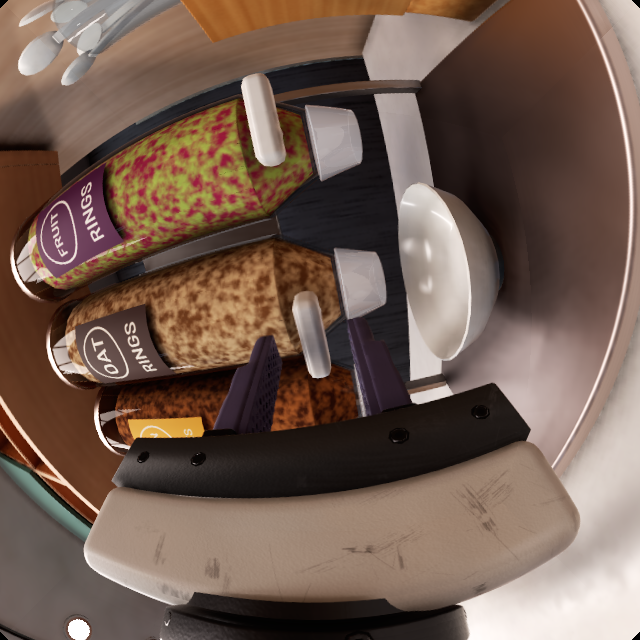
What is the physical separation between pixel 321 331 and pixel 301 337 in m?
0.012

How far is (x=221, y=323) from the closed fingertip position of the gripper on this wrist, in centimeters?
8.1

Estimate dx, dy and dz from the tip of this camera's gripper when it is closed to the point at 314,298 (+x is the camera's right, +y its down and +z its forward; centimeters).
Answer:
(0.1, -2.4, -0.5)

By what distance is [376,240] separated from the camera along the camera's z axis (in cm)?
171.7

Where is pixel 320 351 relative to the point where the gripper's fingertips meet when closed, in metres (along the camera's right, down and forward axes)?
(0.004, 0.005, 0.000)

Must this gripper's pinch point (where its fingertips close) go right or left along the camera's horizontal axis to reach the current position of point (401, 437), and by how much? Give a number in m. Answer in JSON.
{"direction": "right", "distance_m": 0.022}

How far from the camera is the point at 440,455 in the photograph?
0.047 meters

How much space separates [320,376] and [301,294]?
0.051 meters

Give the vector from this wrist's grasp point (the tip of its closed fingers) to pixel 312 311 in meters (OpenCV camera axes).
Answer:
(0.000, -0.017, -0.010)

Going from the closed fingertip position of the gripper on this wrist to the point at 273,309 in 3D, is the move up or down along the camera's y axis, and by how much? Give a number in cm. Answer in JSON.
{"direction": "up", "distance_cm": 2.0}

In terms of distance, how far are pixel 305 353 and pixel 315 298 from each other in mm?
32

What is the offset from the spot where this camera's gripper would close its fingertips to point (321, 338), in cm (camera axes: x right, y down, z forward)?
(0.5, -0.2, -0.2)

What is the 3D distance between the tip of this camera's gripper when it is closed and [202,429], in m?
0.176

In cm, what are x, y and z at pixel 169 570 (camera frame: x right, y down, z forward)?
(-2.9, 4.8, 2.9)

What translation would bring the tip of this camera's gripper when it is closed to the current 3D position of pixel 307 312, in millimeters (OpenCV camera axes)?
(-3, -16, -10)

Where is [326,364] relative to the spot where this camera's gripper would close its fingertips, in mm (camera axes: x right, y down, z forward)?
(8, 14, 5)

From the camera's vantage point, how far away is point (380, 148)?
4.781 ft

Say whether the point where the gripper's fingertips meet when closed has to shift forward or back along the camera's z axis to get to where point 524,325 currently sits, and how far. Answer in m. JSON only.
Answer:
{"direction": "forward", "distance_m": 0.020}

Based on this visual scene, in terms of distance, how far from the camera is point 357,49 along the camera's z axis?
37.9cm

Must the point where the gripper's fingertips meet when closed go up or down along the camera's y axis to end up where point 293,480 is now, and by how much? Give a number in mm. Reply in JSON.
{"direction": "down", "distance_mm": 21}
